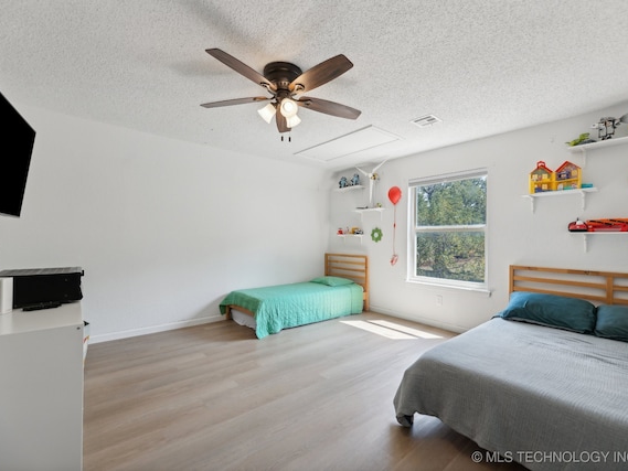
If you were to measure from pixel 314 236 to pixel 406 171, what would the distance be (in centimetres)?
199

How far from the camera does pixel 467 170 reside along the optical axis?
365 centimetres

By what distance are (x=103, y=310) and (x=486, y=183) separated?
4748 millimetres

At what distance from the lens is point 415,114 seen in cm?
287

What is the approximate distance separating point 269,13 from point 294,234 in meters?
3.65

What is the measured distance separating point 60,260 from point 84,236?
33 cm

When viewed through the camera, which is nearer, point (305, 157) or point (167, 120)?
point (167, 120)

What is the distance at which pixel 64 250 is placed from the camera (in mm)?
3131

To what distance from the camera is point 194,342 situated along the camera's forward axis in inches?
133

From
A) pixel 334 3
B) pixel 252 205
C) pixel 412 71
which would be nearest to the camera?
pixel 334 3

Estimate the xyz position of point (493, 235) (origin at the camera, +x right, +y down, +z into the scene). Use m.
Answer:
(2.15, 0.00, 3.42)

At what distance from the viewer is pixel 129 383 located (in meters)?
2.46

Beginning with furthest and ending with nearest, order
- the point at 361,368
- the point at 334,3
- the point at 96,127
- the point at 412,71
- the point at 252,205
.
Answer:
the point at 252,205
the point at 96,127
the point at 361,368
the point at 412,71
the point at 334,3

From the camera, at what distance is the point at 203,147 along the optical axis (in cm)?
403

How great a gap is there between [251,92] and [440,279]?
3.33 m

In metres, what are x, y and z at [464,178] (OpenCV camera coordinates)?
(1.95, -0.74, 3.73)

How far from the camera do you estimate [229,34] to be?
1.81 metres

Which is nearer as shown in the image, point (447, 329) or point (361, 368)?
point (361, 368)

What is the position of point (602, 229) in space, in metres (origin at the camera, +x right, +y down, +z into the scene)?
(2.61, -0.05, 2.58)

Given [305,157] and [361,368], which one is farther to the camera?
[305,157]

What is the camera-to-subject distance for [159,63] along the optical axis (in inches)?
83.9

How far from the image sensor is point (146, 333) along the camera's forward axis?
361 centimetres

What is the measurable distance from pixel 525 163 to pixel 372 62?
7.46 ft
